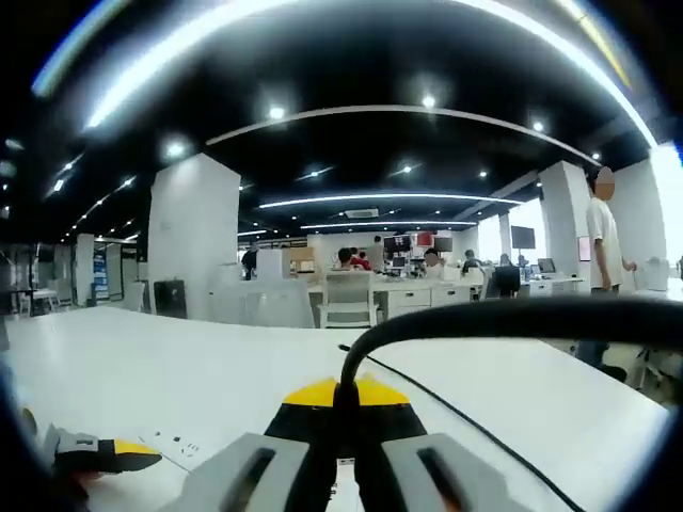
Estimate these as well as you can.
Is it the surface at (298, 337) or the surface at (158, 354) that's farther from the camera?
The surface at (298, 337).
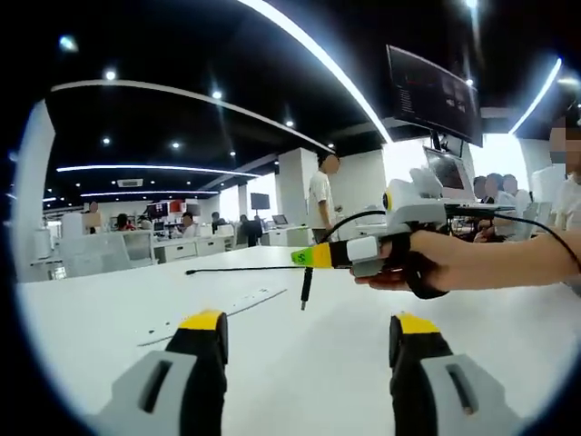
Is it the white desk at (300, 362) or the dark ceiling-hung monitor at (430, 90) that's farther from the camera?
The dark ceiling-hung monitor.
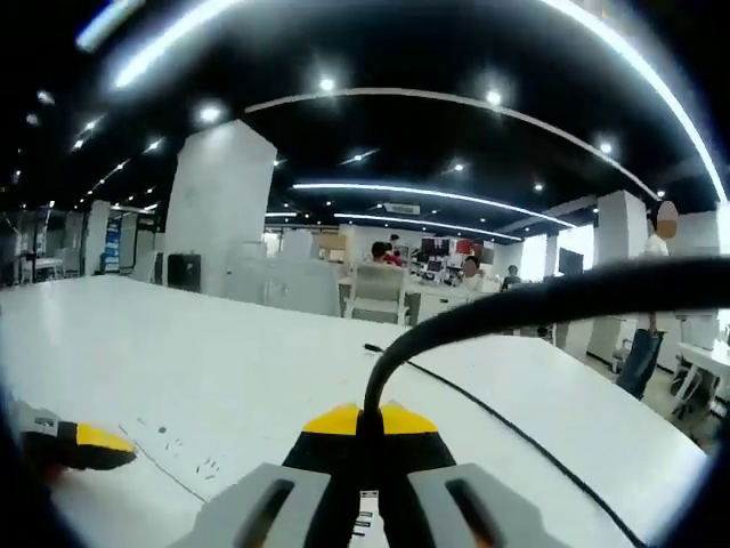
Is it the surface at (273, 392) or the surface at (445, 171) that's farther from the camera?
The surface at (445, 171).
